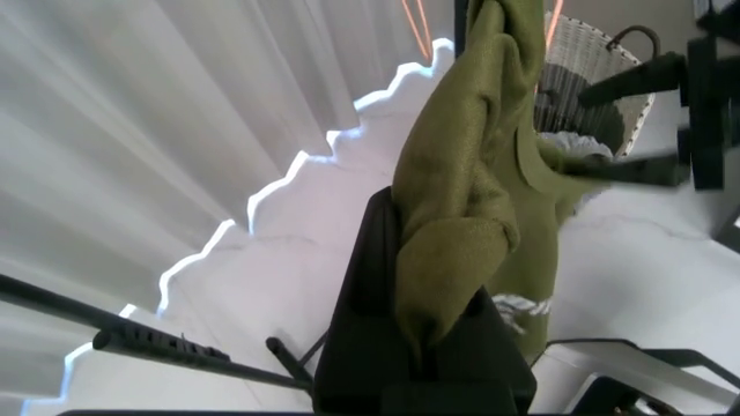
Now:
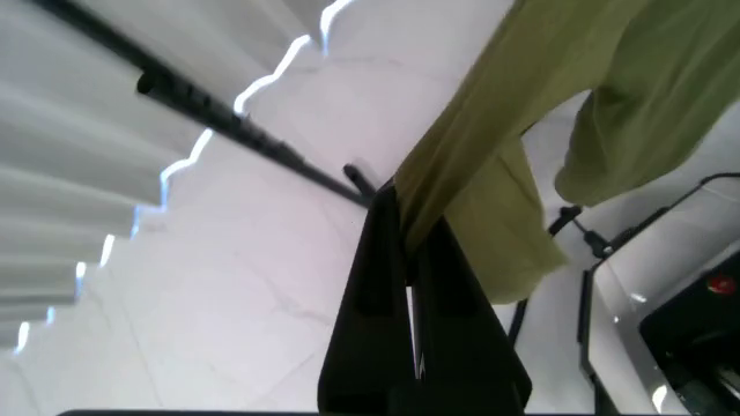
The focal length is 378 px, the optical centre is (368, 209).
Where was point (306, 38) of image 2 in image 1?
[231, 222]
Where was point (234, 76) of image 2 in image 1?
[158, 256]
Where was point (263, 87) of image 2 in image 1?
[189, 264]
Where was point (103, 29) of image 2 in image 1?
[77, 308]
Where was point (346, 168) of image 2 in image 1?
[268, 341]
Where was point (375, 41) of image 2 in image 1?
[294, 222]
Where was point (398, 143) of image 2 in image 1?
[317, 314]
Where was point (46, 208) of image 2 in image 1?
out of view
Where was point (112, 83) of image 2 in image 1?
[34, 277]
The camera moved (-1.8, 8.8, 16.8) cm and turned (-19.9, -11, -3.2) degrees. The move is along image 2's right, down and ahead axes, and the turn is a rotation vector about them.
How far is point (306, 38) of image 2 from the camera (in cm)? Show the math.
Match in image 1: (231, 222)
Lens distortion: small
With the camera's turn undone = (231, 222) rotated by (19.9, 11, 3.2) degrees = (308, 83)
Parallax in y = 83 - 38 = 45 px
Pixels from centre = 83 - 209 = -126 px
Depth = (focal length * move down - pixels from centre * move ahead) / parallax = (378 * 8.8 - (-126) * 16.8) / 45 = (3326.4 - (-2116.8)) / 45 = 5443.2 / 45 = 121.0 cm
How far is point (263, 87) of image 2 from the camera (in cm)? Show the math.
Match in image 1: (189, 264)
Lens distortion: small
With the camera's turn undone = (189, 264) rotated by (19.9, 11, 3.2) degrees = (271, 124)
Parallax in y = 124 - 87 = 37 px
Pixels from centre = 124 - 209 = -85 px
Depth = (focal length * move down - pixels from centre * move ahead) / parallax = (378 * 8.8 - (-85) * 16.8) / 37 = (3326.4 - (-1428)) / 37 = 4754.4 / 37 = 128.5 cm
